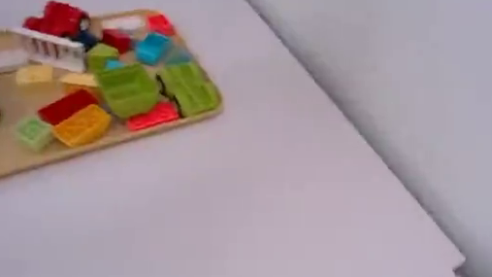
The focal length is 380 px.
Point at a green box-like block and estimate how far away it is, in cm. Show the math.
Position in the image: (35, 132)
Edge pixels: (22, 120), (47, 145)
Size in the image = √((47 - 22)² + (145 - 120)²) = 35 px
True size ≈ 4.2 cm
Depth = focal length · true size / size in the image = 380 · 4.2 / 35 = 45.6 cm
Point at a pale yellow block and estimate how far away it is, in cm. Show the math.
Position in the image: (37, 73)
Edge pixels: (16, 75), (51, 75)
Size in the image = 51 - 16 = 35 px
True size ≈ 4.3 cm
Depth = focal length · true size / size in the image = 380 · 4.3 / 35 = 46.7 cm
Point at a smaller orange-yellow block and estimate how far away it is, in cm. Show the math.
Position in the image: (86, 126)
Edge pixels: (61, 141), (107, 113)
Size in the image = √((107 - 61)² + (141 - 113)²) = 54 px
True size ≈ 6.3 cm
Depth = focal length · true size / size in the image = 380 · 6.3 / 54 = 44.3 cm
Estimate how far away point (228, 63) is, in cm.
61.7
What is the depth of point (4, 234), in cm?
38.6
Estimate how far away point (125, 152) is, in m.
0.474
